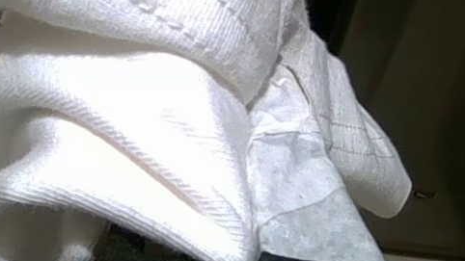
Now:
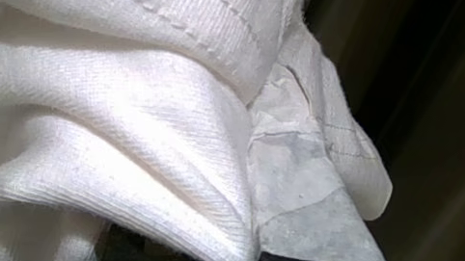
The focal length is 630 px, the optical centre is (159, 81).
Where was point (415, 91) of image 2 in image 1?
out of view
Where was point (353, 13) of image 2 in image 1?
out of view
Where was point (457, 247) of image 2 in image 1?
[418, 56]
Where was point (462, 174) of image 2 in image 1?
out of view
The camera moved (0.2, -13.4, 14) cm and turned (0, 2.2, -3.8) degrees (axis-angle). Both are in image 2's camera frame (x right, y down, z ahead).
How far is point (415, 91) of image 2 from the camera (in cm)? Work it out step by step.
Match in image 1: out of view, so can't triangulate
Estimated depth ≈ 40.5 cm
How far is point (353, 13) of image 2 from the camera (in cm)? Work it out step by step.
Match in image 1: out of view, so can't triangulate
Estimated depth ≈ 35.0 cm
